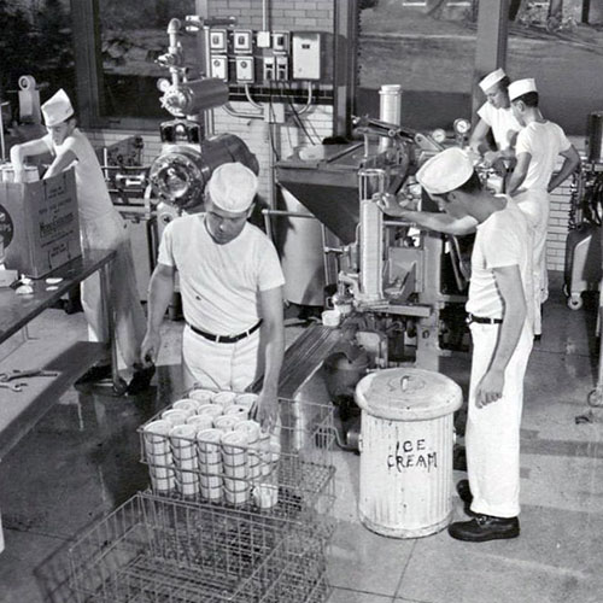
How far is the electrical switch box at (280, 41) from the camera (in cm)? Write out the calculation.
Edges: (280, 31), (280, 53)
Actual span ≈ 16.3 cm
Apparent span = 53 − 31 = 22 px
Focal length ≈ 960 px
Depth = focal length × actual span ÷ apparent span = 960 × 16.3 ÷ 22 = 711.3 cm
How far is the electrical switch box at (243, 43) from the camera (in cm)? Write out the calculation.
Edges: (243, 30), (243, 54)
Actual span ≈ 18.3 cm
Apparent span = 54 − 30 = 24 px
Depth = focal length × actual span ÷ apparent span = 960 × 18.3 ÷ 24 = 732.0 cm
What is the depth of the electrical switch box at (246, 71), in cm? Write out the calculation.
Edges: (245, 55), (245, 83)
Actual span ≈ 21.4 cm
Apparent span = 83 − 55 = 28 px
Depth = focal length × actual span ÷ apparent span = 960 × 21.4 ÷ 28 = 733.7 cm
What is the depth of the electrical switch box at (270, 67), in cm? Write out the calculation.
Edges: (268, 56), (269, 82)
Actual span ≈ 20.6 cm
Apparent span = √((269 − 268)² + (82 − 56)²) = 26 px
Depth = focal length × actual span ÷ apparent span = 960 × 20.6 ÷ 26 = 760.6 cm
